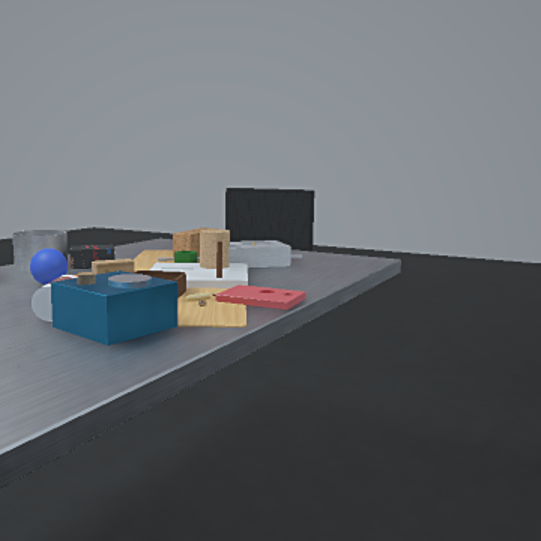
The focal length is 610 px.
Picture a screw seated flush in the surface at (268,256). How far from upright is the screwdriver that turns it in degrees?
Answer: 90
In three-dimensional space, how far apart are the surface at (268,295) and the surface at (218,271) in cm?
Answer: 13
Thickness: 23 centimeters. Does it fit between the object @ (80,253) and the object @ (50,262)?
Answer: no
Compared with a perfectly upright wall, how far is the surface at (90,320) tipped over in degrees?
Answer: 0
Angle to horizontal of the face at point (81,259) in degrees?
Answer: 90
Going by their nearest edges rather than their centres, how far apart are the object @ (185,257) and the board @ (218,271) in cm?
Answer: 5
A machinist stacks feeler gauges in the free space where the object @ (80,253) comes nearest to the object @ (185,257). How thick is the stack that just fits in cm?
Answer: 11
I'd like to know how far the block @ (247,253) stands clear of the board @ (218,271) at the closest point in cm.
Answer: 1
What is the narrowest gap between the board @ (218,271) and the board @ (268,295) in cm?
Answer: 2
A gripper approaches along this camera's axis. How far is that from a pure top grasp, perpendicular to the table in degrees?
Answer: 80
